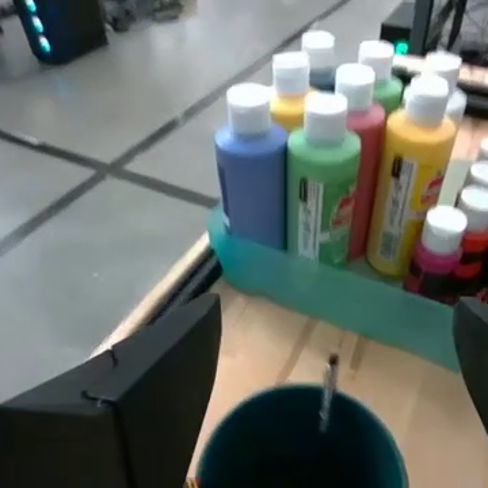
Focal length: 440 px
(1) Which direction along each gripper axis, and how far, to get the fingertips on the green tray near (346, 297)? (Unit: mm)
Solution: Right 23 millimeters, down 87 millimeters and forward 189 millimeters
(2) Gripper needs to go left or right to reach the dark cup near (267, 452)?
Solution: Left
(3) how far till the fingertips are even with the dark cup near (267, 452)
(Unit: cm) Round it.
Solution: 6 centimeters
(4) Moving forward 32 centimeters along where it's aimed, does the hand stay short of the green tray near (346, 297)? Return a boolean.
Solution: False
